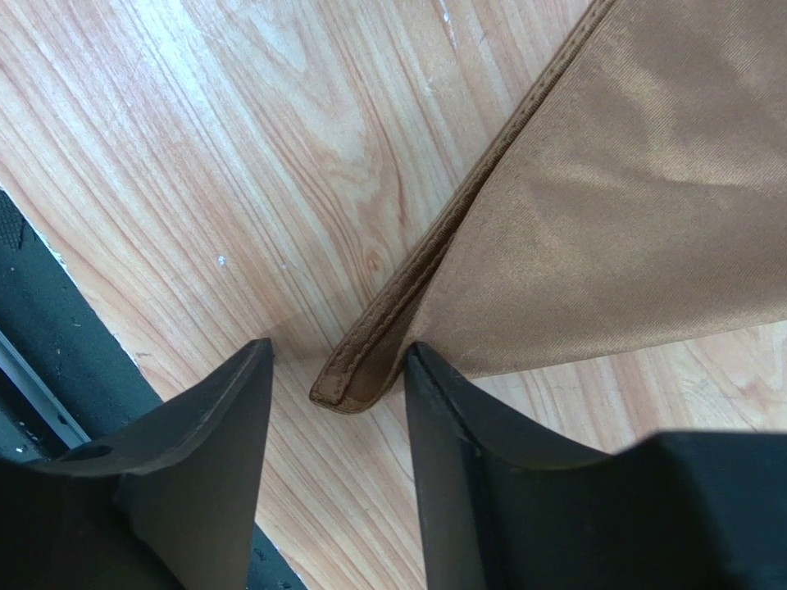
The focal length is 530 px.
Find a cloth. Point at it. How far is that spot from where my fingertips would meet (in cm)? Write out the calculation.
Where the fingertips would meet: at (335, 354), depth ≈ 14.9 cm
Cloth: at (652, 224), depth ≈ 14.4 cm
Forward = object depth - fingertip depth = 14.4 - 14.9 = -0.5 cm
Right of the fingertips ≈ 8.7 cm
Down from the fingertips ≈ -3.6 cm
Distance = sqrt(forward^2 + right^2 + down^2) = sqrt((-0.5)^2 + 8.7^2 + (-3.6)^2) = 9.4 cm
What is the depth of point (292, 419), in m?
0.161
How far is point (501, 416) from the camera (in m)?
0.091
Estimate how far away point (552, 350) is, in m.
0.154
